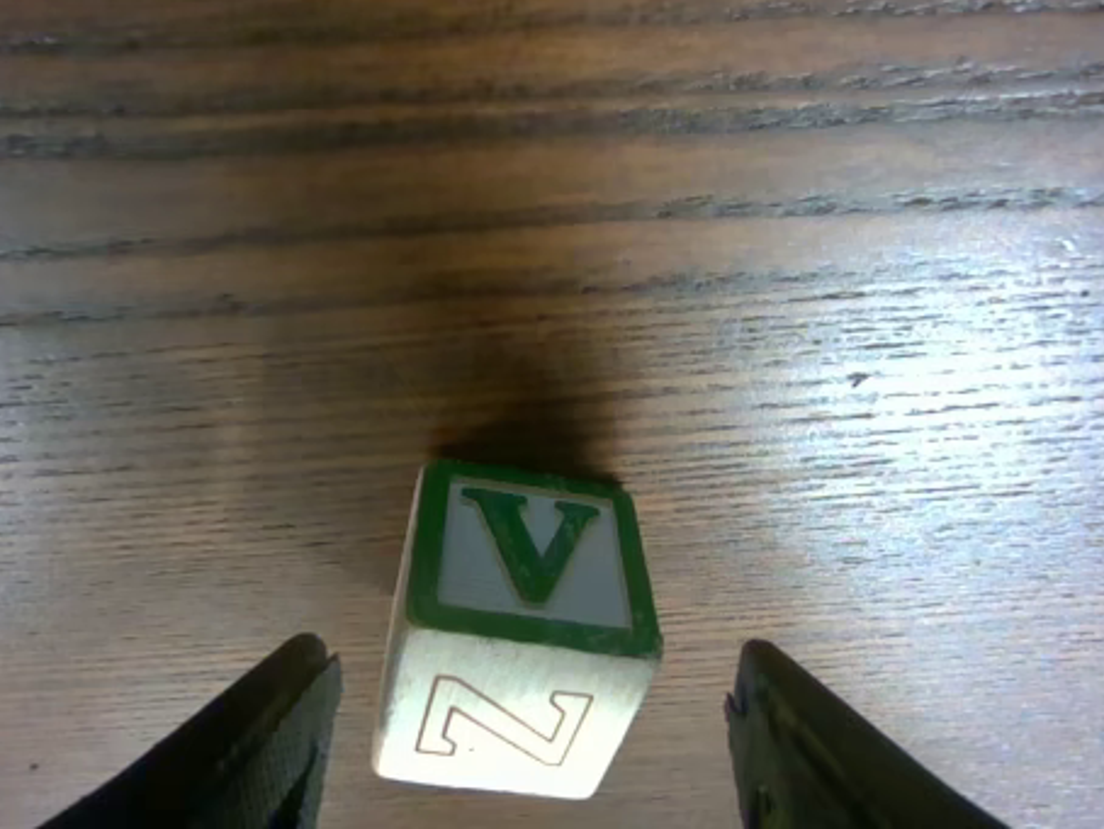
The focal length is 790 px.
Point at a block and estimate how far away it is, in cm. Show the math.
Position in the image: (521, 660)
Opposite edges: (392, 615), (659, 654)
Size in pixels = √((659 − 392)² + (654 − 615)²) = 270 px
Physical size ≈ 3.0 cm
Distance from the camera = focal length × physical size / size in pixels = 790 × 3.0 / 270 = 8.8 cm
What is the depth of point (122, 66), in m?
0.081
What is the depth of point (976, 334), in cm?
10.1
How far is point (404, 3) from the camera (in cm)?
7.8
